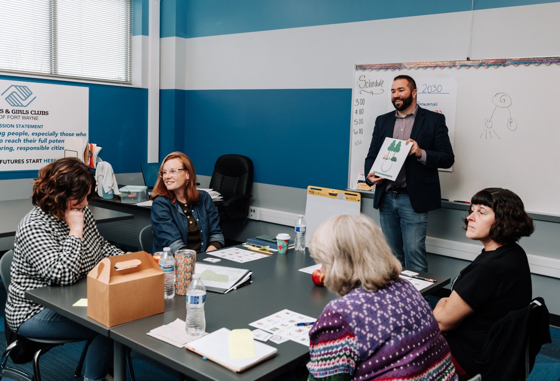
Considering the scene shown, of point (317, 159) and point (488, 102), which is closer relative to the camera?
point (488, 102)

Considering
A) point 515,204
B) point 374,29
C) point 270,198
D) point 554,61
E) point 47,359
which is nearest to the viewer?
point 515,204

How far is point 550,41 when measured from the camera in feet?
11.5

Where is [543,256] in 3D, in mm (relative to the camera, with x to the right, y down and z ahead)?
(1975, 495, 3662)

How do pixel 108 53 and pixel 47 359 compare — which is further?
pixel 108 53

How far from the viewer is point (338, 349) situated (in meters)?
1.33

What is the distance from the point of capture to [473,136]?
388 cm

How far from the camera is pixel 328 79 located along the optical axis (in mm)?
4703

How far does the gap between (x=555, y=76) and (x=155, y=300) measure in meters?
3.20

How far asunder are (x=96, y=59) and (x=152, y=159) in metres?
1.29

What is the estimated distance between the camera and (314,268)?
2.58 m

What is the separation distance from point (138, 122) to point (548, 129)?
4285 mm

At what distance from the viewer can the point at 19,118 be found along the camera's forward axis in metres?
4.73

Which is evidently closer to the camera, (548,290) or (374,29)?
(548,290)

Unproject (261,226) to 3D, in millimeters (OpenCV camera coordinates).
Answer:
(-202, 391, 5375)

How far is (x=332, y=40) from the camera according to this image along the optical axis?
4645mm

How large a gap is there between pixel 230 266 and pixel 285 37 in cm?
318

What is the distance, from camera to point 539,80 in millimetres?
3564

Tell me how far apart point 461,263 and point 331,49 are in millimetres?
2286

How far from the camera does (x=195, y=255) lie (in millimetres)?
2156

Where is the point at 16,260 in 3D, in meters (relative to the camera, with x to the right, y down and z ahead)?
(-1.14, 0.30, 2.12)

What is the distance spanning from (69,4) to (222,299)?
442 cm

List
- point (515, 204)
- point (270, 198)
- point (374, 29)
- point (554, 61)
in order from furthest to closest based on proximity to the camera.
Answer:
point (270, 198)
point (374, 29)
point (554, 61)
point (515, 204)
